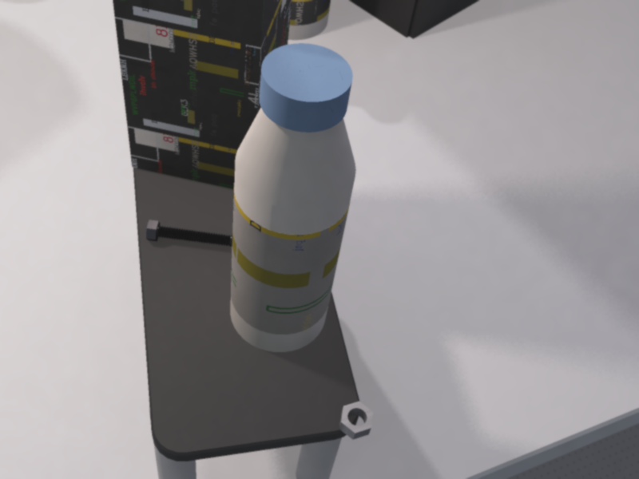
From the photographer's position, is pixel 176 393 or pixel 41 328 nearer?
pixel 176 393

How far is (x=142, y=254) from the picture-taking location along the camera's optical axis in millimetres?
367

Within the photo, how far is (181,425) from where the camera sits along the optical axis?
1.031 ft

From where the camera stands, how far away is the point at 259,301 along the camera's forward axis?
1.029 ft

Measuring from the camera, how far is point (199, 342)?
0.34m

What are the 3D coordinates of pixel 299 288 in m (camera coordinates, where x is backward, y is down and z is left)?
(-0.304, 0.020, 0.008)

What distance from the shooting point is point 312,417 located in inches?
12.71

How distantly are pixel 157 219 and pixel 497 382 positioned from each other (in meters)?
0.23

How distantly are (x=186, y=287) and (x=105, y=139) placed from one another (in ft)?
0.78

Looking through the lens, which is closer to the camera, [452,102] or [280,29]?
[280,29]

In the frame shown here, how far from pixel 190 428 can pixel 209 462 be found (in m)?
0.10

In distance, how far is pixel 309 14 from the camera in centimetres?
63.7

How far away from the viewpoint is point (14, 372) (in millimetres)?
429

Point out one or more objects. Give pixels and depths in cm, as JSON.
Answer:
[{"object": "bottle", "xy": [291, 198], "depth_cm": 26.4}, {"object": "bolt", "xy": [184, 235], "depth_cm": 37.0}]

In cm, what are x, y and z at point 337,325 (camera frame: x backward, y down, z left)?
(-35.4, 4.0, -0.8)

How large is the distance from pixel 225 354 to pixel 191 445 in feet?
0.14

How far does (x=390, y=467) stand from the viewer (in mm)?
418
